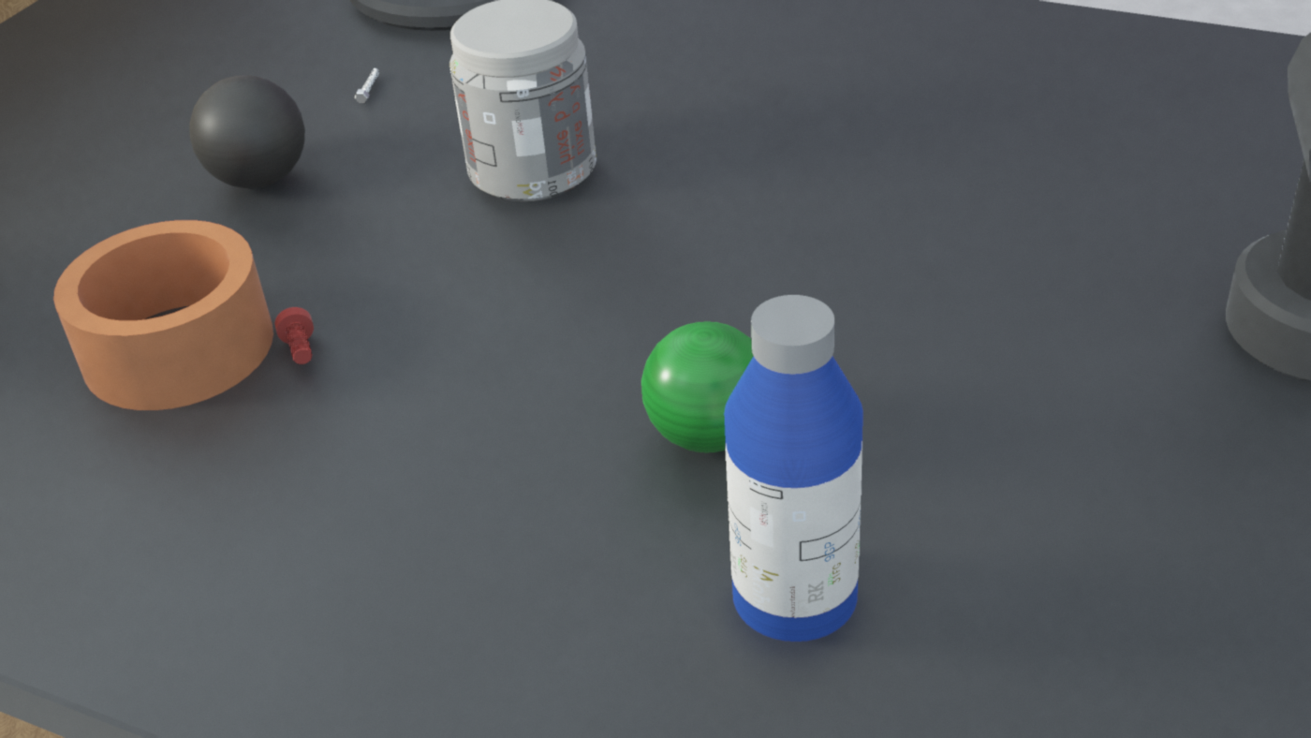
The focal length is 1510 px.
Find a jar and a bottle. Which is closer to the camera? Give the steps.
Jar: pixel (522, 99), depth ≈ 83.8 cm
Bottle: pixel (794, 476), depth ≈ 56.0 cm
Depths: 56.0 < 83.8
Closer: bottle
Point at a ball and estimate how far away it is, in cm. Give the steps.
Pixel: (695, 383)
Edge pixels: (674, 443), (710, 322)
Apparent span = √((710 - 674)² + (443 - 322)²) = 126 px
Actual span ≈ 5.7 cm
Distance from the camera = focal length · actual span / apparent span = 1510 · 5.7 / 126 = 68.3 cm
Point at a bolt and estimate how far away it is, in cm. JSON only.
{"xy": [364, 92], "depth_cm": 98.8}
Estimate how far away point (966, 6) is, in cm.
104.2
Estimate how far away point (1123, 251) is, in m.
0.812
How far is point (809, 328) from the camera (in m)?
0.543
